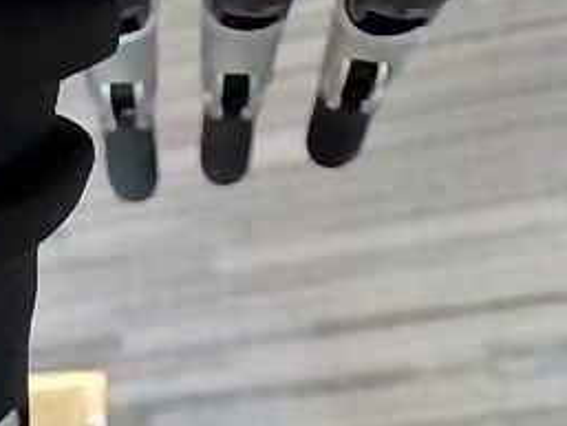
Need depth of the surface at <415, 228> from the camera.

25.7 in

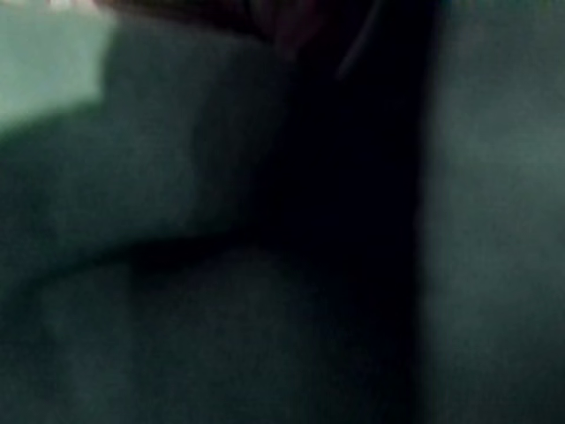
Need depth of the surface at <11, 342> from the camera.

2.5 in

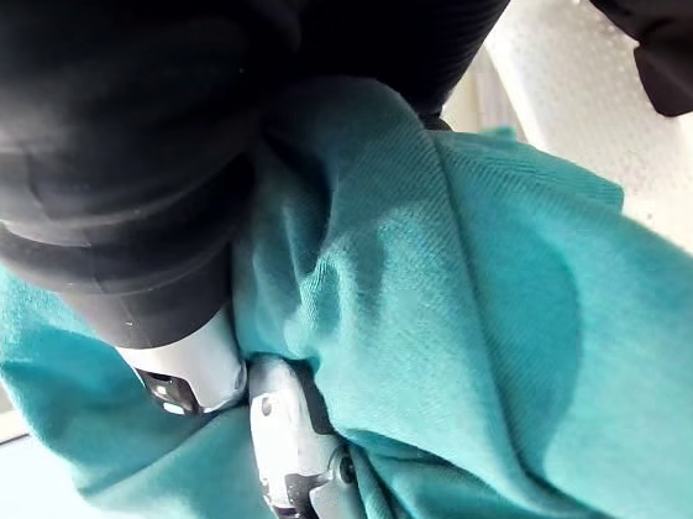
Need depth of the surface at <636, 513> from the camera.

2.4 in

